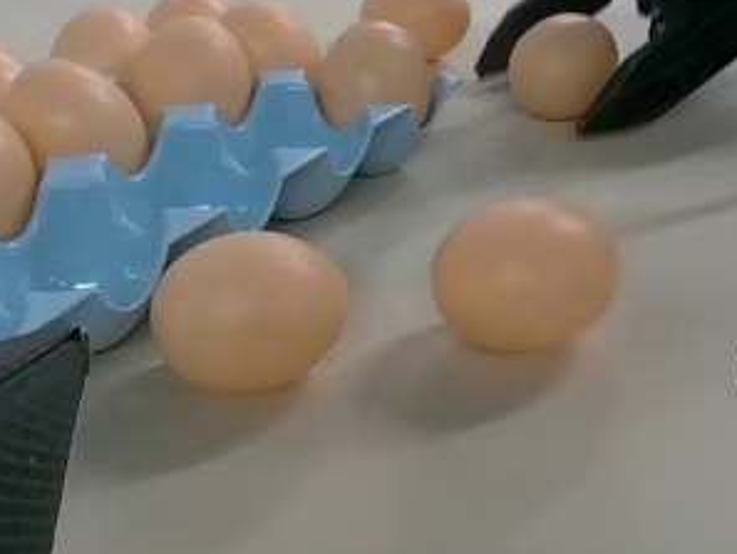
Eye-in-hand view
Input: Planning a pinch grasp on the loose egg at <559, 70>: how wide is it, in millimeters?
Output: 36 mm
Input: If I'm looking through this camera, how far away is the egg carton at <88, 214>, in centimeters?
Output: 26.5 cm
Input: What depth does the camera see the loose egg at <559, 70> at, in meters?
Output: 0.365 m
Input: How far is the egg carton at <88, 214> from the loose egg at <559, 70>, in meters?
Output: 0.193 m
